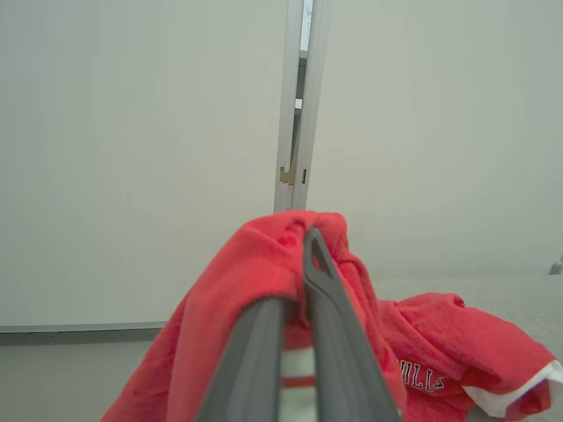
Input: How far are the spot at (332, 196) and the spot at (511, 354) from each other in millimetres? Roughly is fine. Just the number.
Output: 545
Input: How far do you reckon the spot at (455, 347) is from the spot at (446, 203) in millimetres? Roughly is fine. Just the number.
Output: 654
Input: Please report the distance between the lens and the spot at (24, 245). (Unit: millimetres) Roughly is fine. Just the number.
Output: 650
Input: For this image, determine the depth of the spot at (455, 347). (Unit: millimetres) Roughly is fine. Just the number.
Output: 241
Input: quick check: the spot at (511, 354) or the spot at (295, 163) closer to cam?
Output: spot at (511, 354)
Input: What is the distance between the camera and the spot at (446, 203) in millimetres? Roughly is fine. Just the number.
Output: 797
